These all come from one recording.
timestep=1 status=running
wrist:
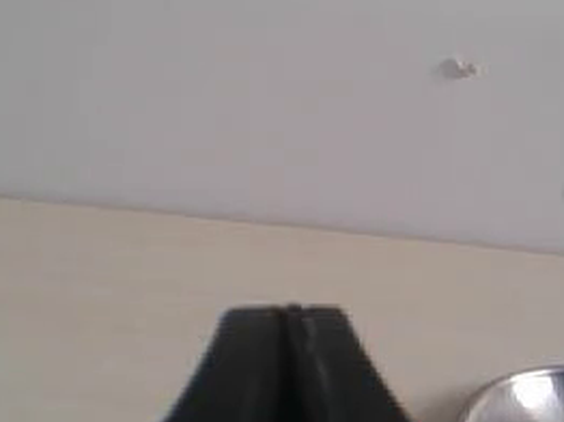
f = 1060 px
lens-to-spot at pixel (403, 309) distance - 637 millimeters
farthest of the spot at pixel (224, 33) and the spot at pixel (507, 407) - the spot at pixel (224, 33)
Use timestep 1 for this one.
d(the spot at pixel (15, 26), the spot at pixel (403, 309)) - 294 millimeters
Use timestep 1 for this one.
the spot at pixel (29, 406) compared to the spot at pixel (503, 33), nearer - the spot at pixel (29, 406)
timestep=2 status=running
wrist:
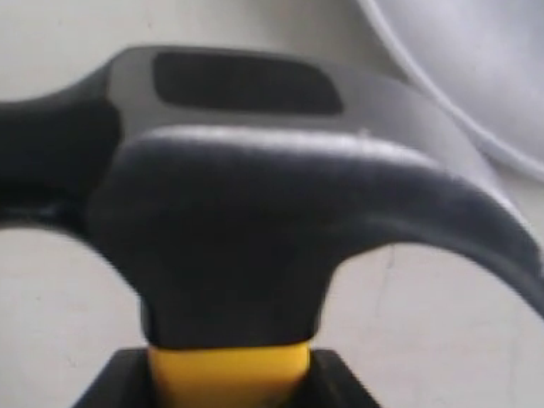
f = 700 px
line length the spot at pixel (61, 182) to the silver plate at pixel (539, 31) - 130 millimeters
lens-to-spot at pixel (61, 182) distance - 70 millimeters
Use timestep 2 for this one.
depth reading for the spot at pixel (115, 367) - 105 millimeters
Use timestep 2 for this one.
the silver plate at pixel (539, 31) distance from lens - 165 millimeters
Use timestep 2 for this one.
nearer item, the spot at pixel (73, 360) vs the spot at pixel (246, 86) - the spot at pixel (246, 86)
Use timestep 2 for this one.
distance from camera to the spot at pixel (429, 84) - 156 millimeters
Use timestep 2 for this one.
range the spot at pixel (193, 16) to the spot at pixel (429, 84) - 56 millimeters
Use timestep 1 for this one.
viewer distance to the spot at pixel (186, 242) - 680 millimeters
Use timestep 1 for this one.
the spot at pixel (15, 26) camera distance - 654 millimeters
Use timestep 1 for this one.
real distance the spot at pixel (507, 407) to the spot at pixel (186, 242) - 240 millimeters
